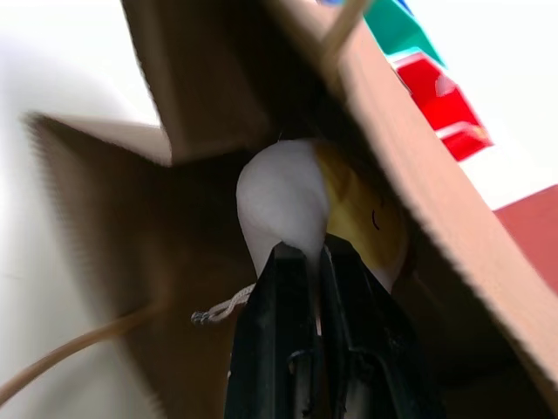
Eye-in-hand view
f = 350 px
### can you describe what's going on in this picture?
a black gripper is reaching into an open brown paper bag and pinching a soft white and yellow item with a cord on it. the bag sits against a pale surface, and some green and red things show in the top right corner.

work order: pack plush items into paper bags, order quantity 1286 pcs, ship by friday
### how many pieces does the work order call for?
1286 pcs

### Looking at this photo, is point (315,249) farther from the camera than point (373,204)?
no

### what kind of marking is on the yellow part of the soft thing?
a small dark curved line

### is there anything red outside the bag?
yes, there's something red over on the right side.

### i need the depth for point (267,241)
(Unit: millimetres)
about 94 millimetres

